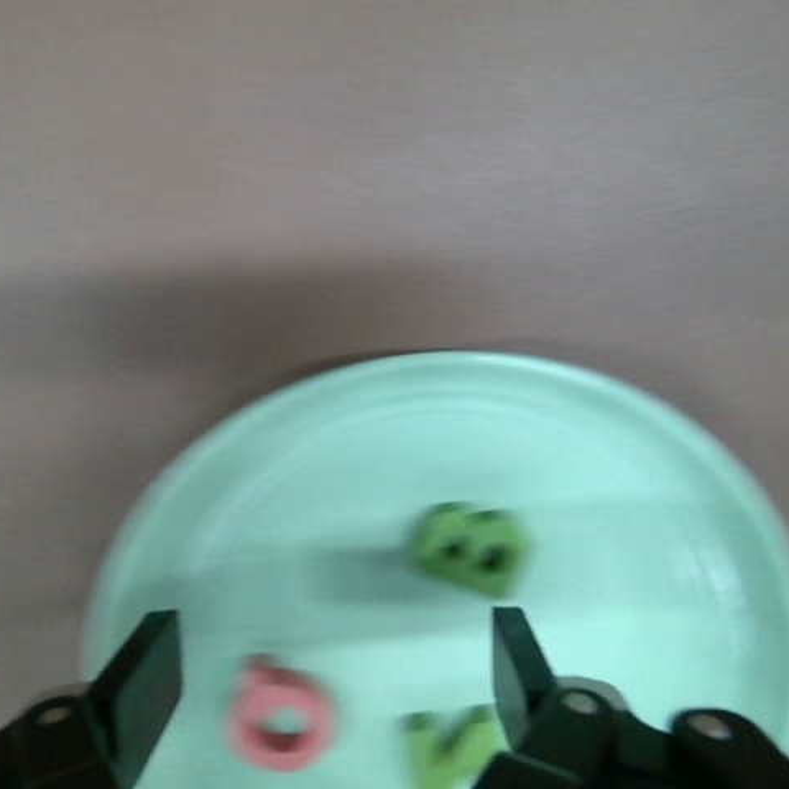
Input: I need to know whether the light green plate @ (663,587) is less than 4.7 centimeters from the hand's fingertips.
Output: no
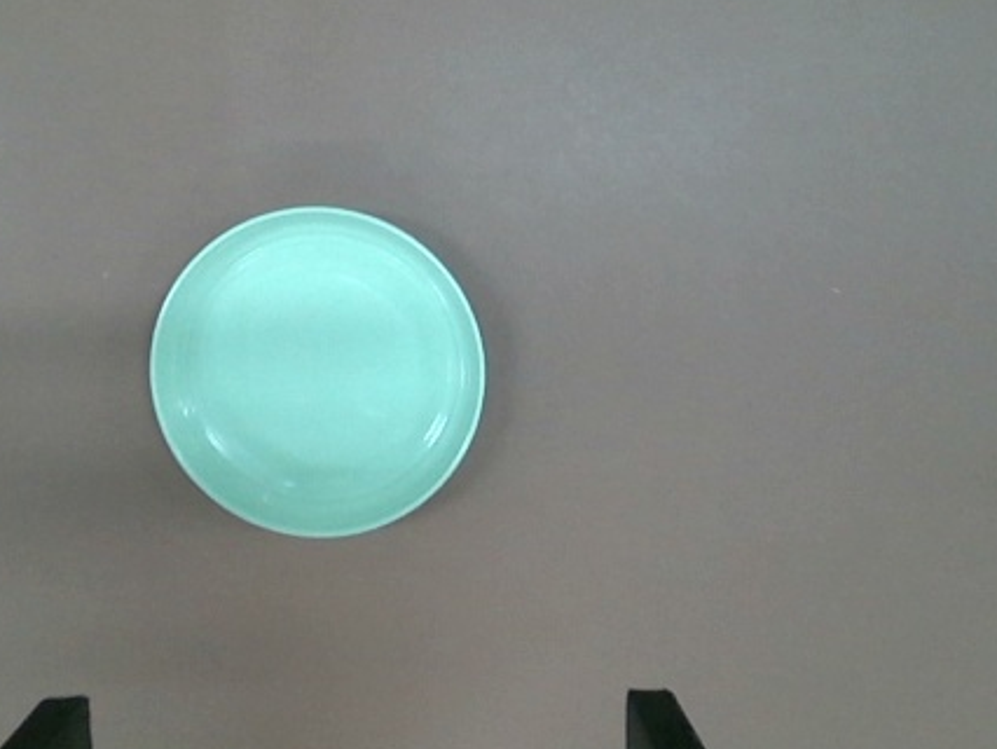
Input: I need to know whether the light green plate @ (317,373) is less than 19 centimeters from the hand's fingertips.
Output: no
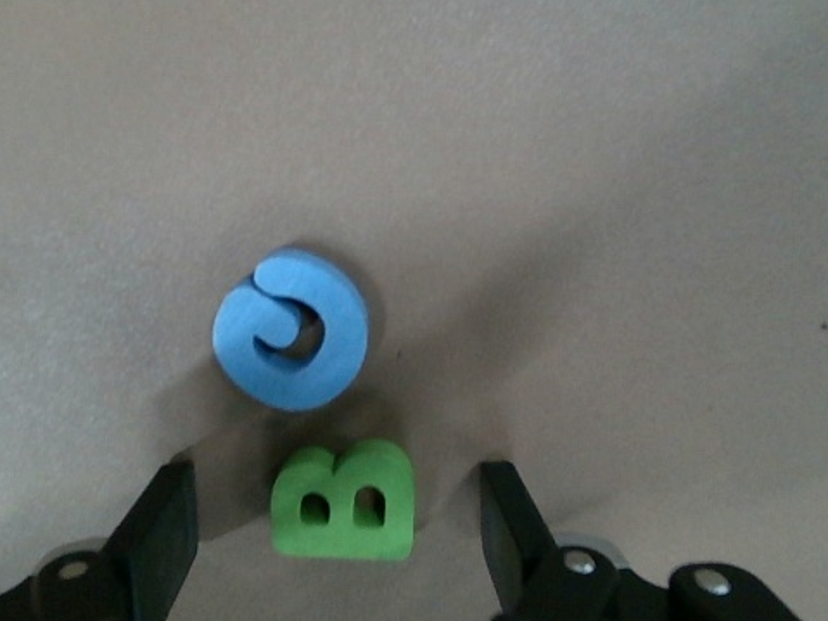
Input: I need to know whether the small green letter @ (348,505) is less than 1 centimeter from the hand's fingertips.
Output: no
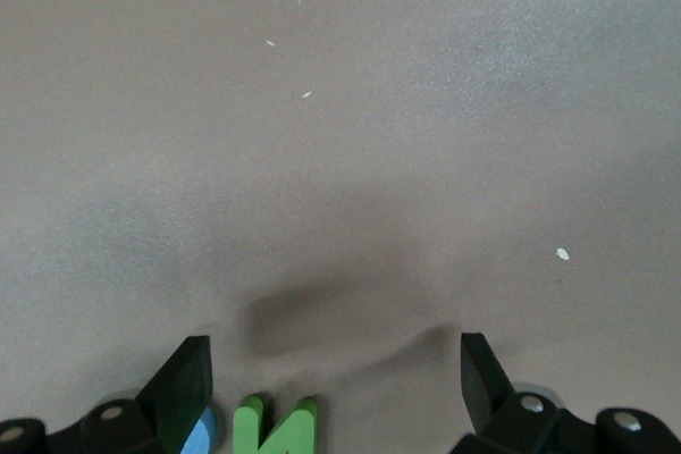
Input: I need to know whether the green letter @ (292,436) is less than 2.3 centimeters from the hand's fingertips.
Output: no
